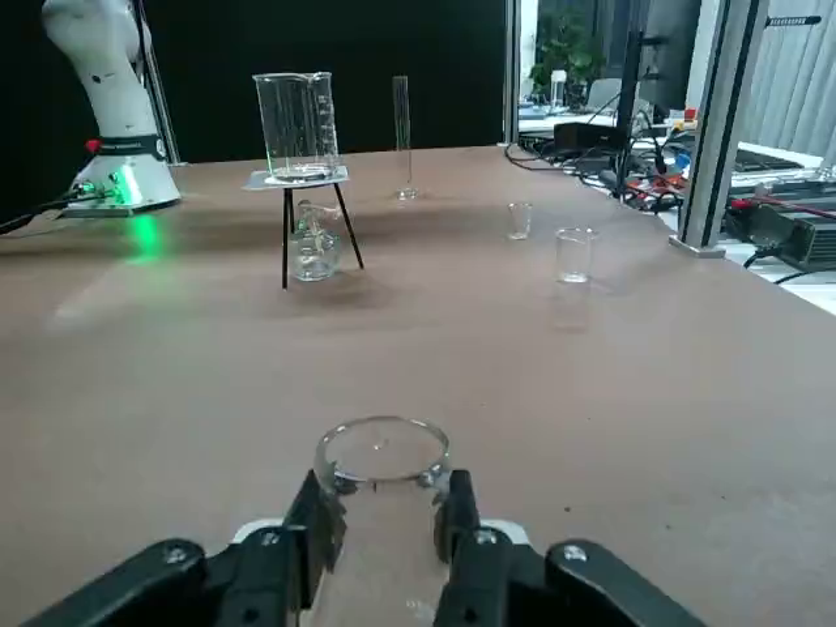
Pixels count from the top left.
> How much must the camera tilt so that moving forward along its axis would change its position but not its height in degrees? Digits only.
25
